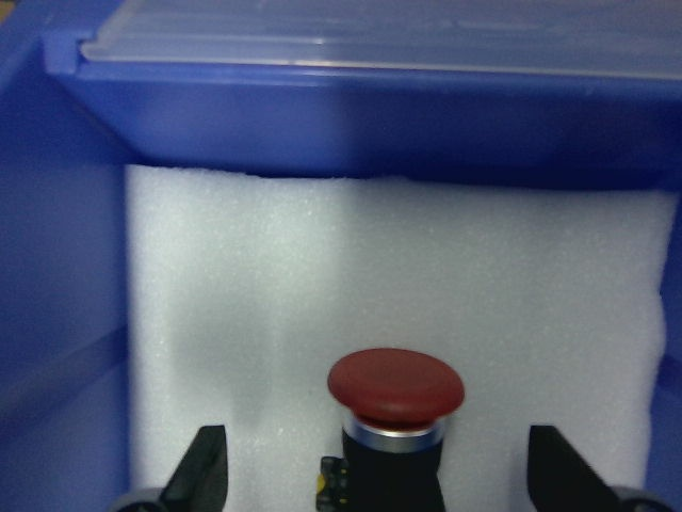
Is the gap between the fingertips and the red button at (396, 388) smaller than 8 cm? Yes.
